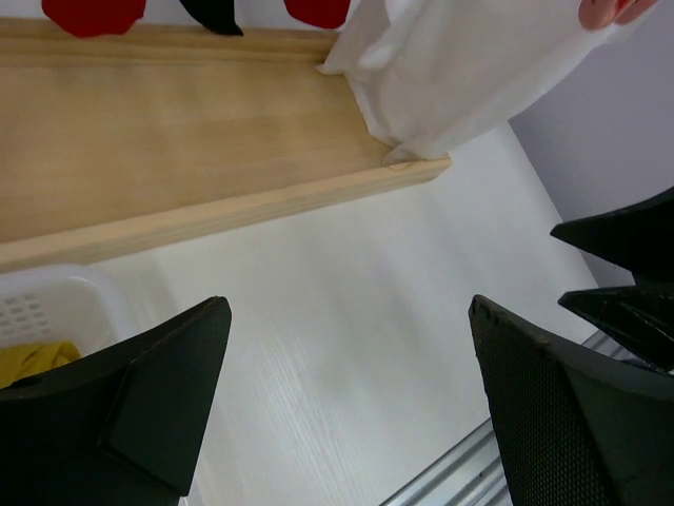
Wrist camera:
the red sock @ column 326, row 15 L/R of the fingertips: left
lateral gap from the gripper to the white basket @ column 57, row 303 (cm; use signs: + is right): -20.8
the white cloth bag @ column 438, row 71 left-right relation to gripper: right
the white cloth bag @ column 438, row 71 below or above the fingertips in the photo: above
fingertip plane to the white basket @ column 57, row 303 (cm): 7.8
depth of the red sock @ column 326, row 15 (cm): 46.6
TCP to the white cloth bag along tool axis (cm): 40.8
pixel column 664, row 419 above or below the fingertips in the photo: below
